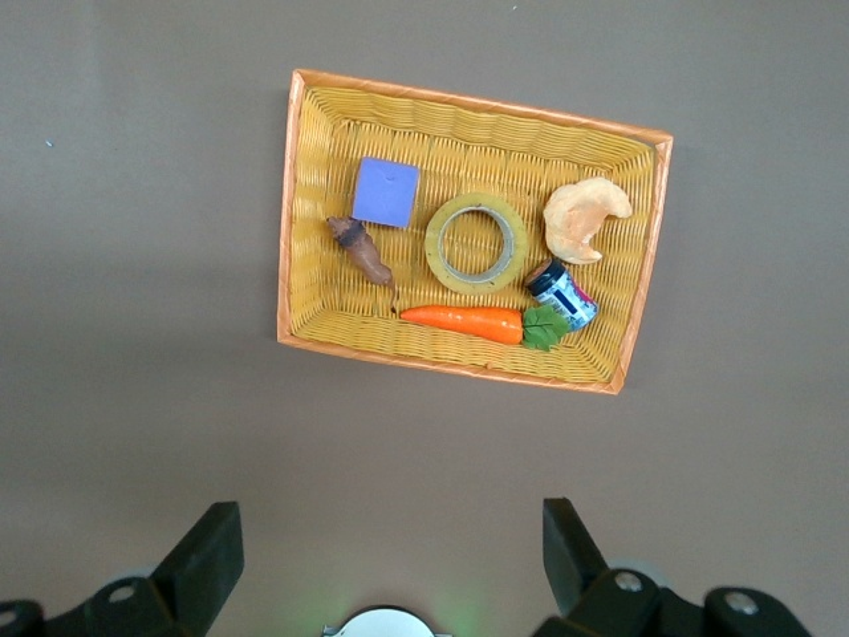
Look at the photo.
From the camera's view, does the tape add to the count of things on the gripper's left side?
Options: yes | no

no

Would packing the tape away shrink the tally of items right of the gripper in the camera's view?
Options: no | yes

yes

